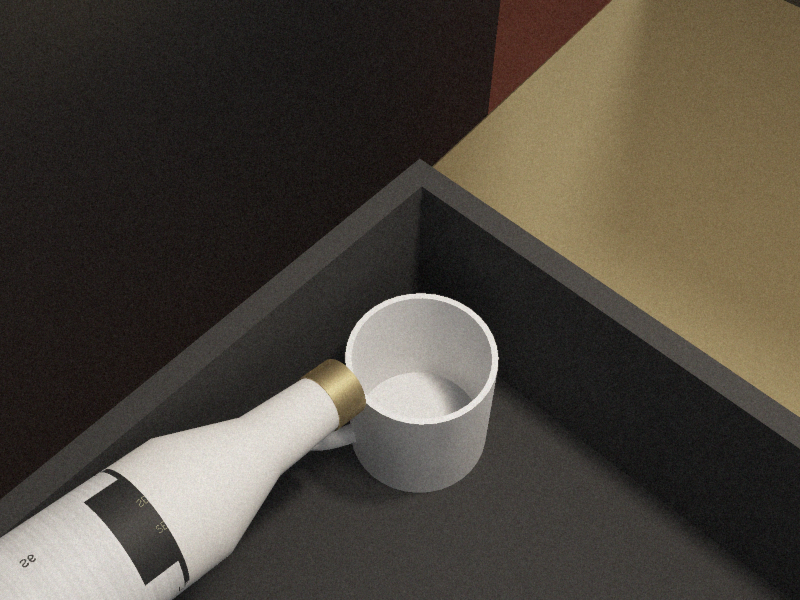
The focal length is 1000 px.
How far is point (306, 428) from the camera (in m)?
0.45
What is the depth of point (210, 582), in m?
0.51
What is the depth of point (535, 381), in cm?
55.2
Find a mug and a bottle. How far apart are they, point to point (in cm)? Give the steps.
Mug: pixel (420, 380), depth ~ 57.3 cm
Bottle: pixel (173, 501), depth ~ 39.4 cm
Difference in the image plane ~ 10.6 cm
Depth difference = 57.3 - 39.4 = 17.9 cm
Distance = sqrt(difference in the image plane**2 + depth difference**2) = sqrt(10.6**2 + 17.9**2) = 20.8 cm
